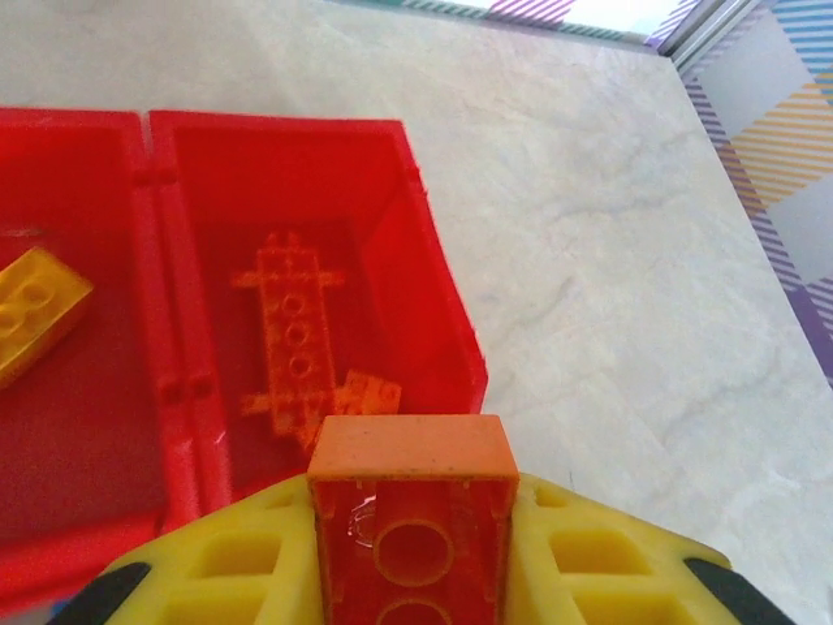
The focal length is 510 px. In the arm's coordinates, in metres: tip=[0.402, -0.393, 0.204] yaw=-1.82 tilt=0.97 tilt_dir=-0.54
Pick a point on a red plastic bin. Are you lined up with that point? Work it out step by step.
Red plastic bin: at (333, 182)
Spot straight below the gripper: (413, 507)
Error right in the image ≈ 0.008 m (measured in the arm's xy plane; from this camera angle, the point appears left of the landing spot)
Error up in the image ≈ 0.173 m
Image right, in the arm's axes = (cos(yaw), sin(yaw)) = (cos(-1.82), sin(-1.82)) = (-0.247, -0.969)
Image up, in the arm's axes = (-sin(yaw), cos(yaw)) = (0.969, -0.247)
Move = error right × image right + error up × image up = 0.008 × (-0.247, -0.969) + 0.173 × (0.969, -0.247) = (0.166, -0.050) m
Goal = tip + move = (0.402, -0.393) + (0.166, -0.050) = (0.568, -0.443) m
Length of the move = √(0.166² + (-0.050)²) = 0.173 m
Lined up (within 0.02 m)? 0.173 ≥ 0.02, so no
